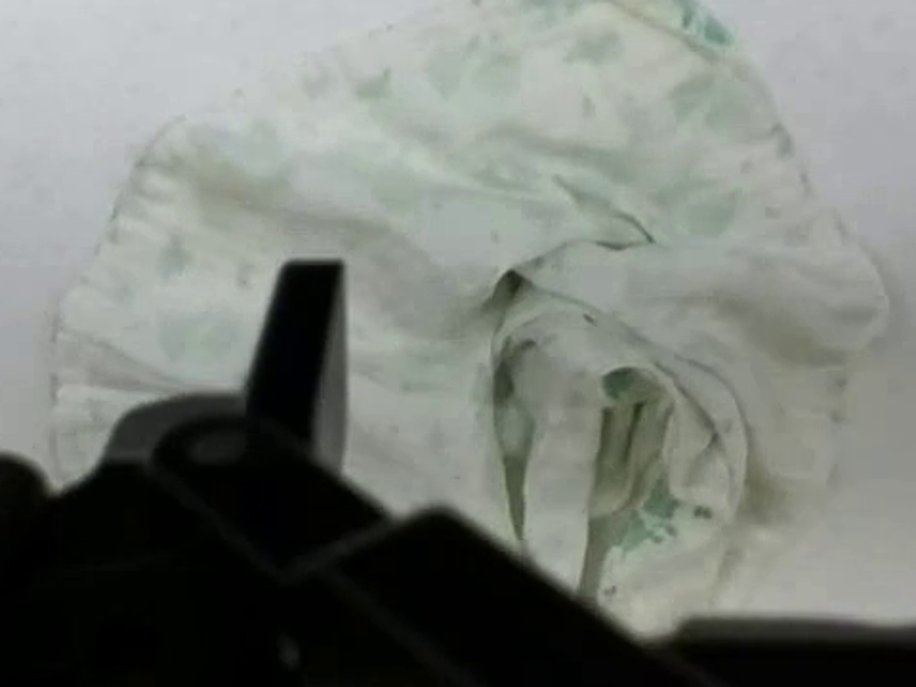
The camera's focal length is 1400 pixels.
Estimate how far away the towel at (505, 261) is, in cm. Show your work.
Real size ~ 22.3 cm
Edge pixels: (135, 163), (861, 356)
Size in the image = sqrt((861 - 135)**2 + (356 - 163)**2) = 751 px
Depth = focal length * real size / size in the image = 1400 * 22.3 / 751 = 41.6 cm
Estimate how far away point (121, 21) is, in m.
0.389
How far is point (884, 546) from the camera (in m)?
0.456
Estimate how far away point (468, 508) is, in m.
0.437
